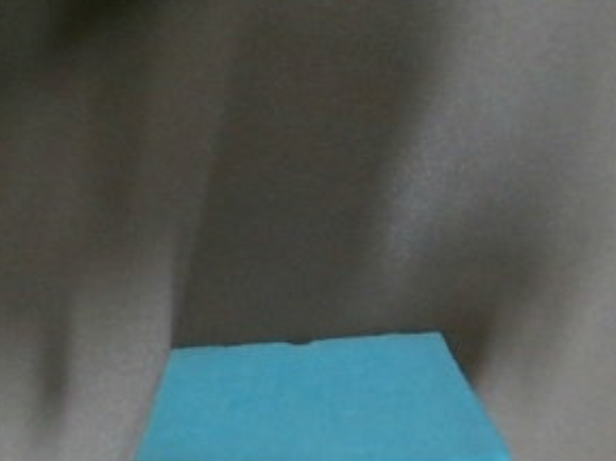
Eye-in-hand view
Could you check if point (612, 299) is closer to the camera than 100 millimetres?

no

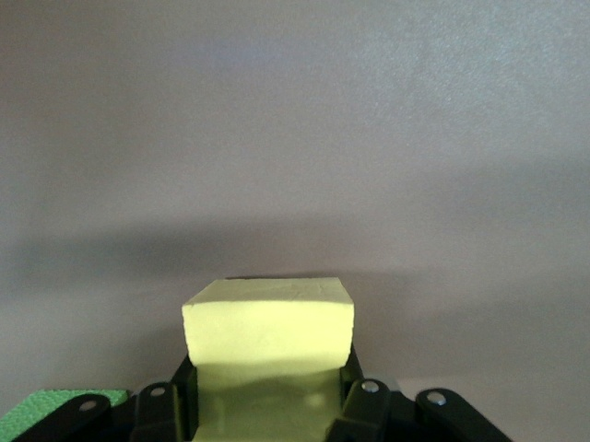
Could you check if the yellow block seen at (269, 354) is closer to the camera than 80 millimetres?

no

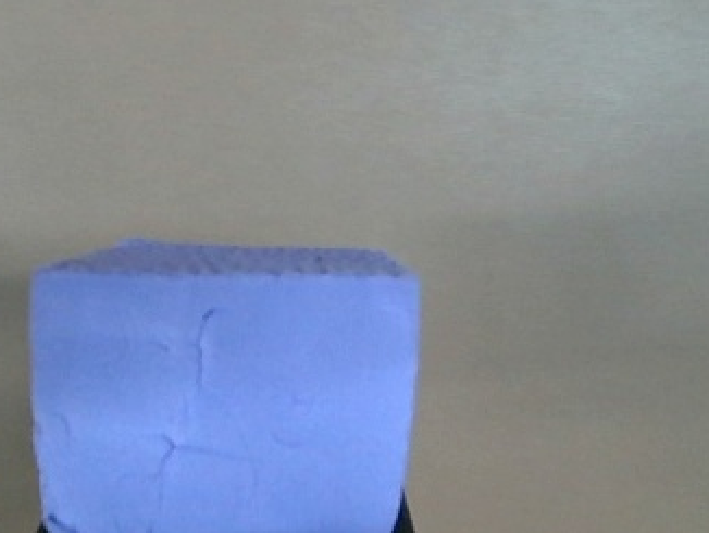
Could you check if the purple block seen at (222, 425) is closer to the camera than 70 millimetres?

no

